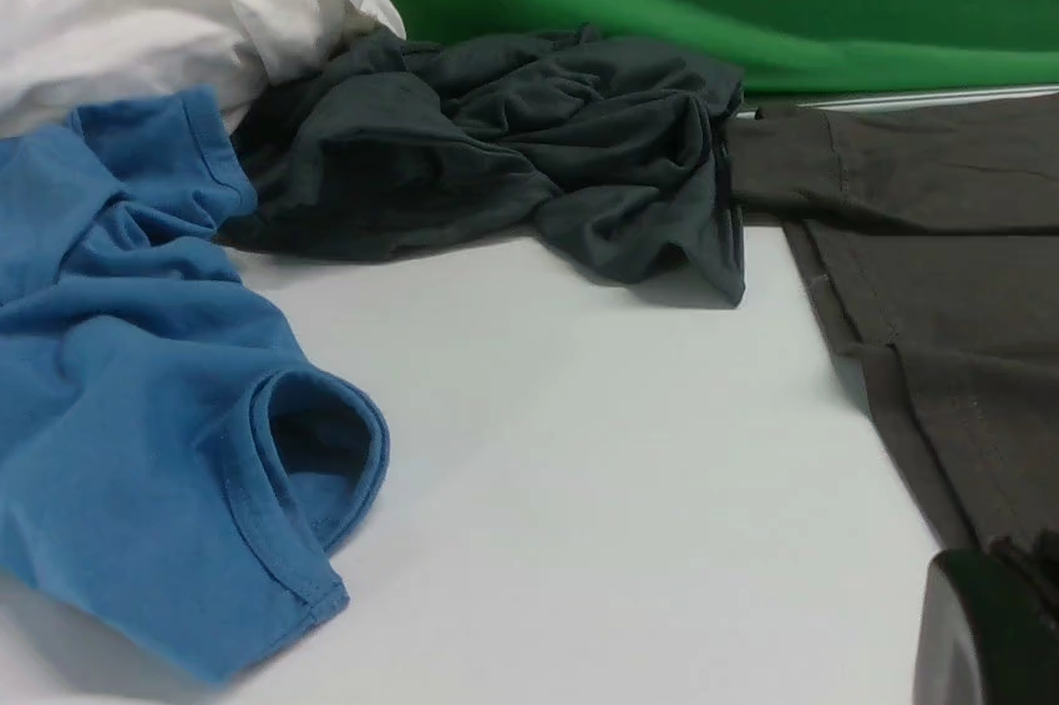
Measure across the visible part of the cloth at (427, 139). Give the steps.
Real span ≈ 22.8 cm
Edges: (246, 119), (727, 173)
Span in pixels = √((727 − 246)² + (173 − 119)²) = 484 px
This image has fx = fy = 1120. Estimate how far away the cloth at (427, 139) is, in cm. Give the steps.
Depth = focal length × real span / span in pixels = 1120 × 22.8 / 484 = 52.8 cm
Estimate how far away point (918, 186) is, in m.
0.535
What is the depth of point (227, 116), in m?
0.521
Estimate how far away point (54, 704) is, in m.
0.303
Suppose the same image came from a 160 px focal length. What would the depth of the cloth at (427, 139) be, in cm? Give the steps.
Depth = focal length × real span / span in pixels = 160 × 22.8 / 484 = 7.5 cm
